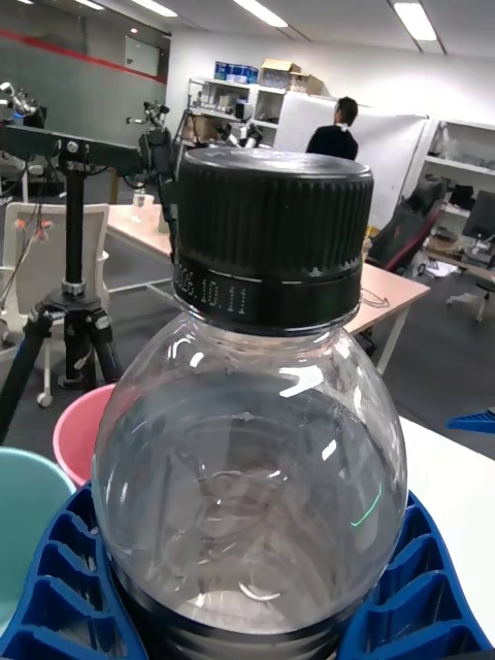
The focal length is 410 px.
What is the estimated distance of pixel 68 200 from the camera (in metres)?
0.74

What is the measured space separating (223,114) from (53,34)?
2724 mm

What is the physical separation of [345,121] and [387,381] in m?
2.71

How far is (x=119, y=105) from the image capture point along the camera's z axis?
6.95 metres

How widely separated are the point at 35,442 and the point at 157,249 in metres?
1.03

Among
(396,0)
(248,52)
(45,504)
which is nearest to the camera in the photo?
(45,504)

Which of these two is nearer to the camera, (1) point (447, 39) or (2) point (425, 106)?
(1) point (447, 39)

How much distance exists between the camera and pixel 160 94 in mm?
7367

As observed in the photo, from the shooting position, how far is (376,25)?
5202 mm

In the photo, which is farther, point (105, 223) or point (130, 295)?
point (130, 295)

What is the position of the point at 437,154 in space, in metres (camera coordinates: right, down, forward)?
(2.789, -2.576, 5.816)

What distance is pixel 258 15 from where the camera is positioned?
5601 millimetres

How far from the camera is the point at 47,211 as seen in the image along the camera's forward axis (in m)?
1.61

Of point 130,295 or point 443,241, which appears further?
point 443,241

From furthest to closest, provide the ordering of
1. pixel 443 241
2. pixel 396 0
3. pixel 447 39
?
pixel 447 39, pixel 396 0, pixel 443 241

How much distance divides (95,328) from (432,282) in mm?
5215

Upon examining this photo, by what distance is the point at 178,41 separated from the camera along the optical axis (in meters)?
7.05

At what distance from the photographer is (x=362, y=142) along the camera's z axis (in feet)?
18.55

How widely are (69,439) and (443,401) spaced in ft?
8.90

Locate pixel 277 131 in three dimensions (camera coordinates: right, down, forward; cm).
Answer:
(49.7, -304.9, 612.7)

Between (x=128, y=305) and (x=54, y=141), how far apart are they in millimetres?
2435

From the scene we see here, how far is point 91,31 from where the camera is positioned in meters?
6.30

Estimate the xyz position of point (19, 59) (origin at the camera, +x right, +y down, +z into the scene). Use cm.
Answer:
(-326.5, -393.8, 578.9)
